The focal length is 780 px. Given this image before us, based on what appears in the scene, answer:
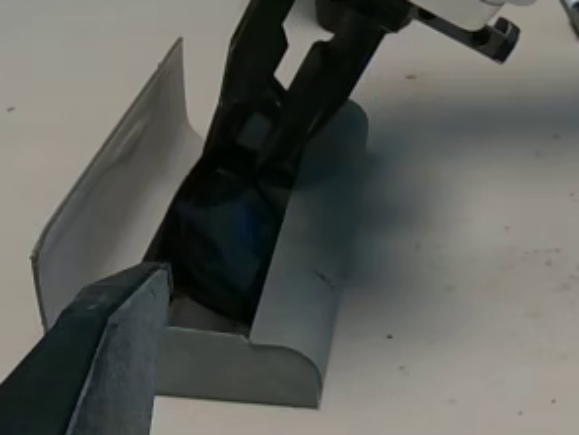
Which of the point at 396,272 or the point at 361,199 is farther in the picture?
the point at 361,199

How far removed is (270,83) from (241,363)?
3.81 inches

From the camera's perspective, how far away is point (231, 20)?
1.596 ft

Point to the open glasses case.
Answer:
(312, 254)

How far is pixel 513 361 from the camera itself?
238 millimetres

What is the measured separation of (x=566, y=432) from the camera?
214 millimetres

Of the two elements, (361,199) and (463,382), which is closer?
(463,382)

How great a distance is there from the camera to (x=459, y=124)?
1.172ft

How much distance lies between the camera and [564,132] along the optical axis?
13.56 inches

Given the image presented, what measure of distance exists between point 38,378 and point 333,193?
0.658 ft

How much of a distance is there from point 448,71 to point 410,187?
0.363 feet

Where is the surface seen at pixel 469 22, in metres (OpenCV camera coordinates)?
(0.039, -0.042, 0.165)

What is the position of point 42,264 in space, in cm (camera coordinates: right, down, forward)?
(-6.9, 1.3, 22.1)

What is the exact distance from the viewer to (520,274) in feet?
0.88

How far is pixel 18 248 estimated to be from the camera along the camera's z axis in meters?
0.31

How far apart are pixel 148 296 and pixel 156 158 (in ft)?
0.67

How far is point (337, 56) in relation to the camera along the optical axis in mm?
247

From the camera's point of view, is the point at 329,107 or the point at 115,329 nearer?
the point at 115,329
